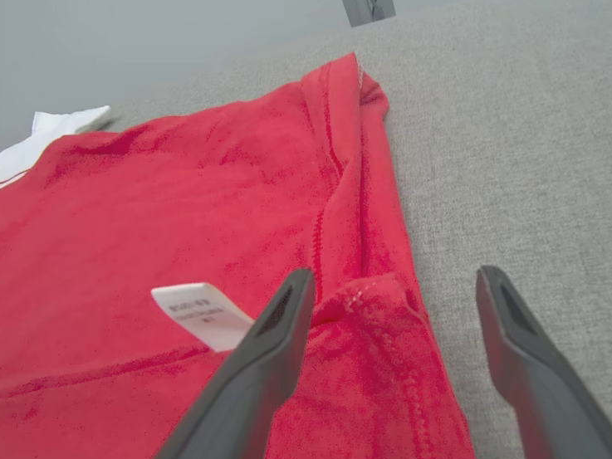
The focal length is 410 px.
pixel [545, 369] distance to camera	67 millimeters
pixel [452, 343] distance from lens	136 millimeters
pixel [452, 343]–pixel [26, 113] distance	930 millimeters
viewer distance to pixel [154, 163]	280 millimeters
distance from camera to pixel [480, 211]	164 millimeters
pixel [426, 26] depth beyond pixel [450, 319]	158 millimeters
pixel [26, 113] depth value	846 millimeters
